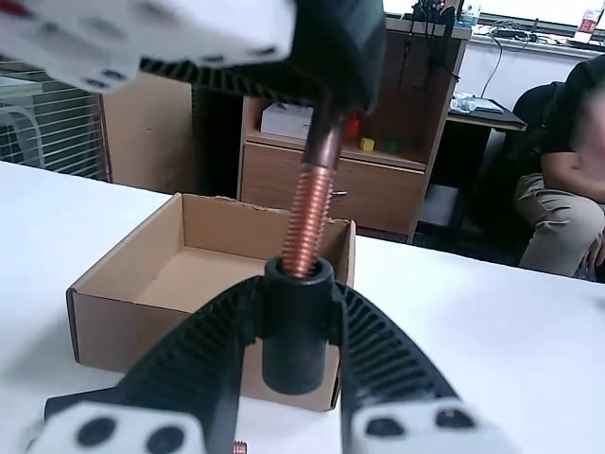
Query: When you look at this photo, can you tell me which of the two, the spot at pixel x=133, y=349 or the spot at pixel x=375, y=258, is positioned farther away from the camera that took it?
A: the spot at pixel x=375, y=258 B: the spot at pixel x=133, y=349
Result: A
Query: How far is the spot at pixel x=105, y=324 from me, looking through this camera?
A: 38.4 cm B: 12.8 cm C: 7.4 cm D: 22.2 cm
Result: D
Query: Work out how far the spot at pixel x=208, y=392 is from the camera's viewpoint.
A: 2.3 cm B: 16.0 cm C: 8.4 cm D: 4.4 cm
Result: C
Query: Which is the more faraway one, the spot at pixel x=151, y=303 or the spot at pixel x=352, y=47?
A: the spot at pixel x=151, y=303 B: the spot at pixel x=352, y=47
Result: A
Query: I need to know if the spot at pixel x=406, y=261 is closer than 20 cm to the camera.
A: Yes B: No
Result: B
